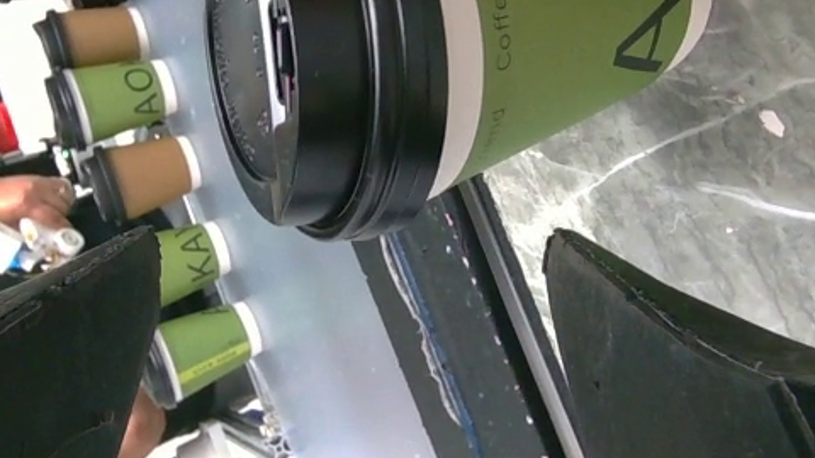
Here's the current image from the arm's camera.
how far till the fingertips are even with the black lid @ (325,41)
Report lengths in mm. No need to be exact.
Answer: 9 mm.
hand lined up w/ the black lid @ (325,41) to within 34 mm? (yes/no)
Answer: No.
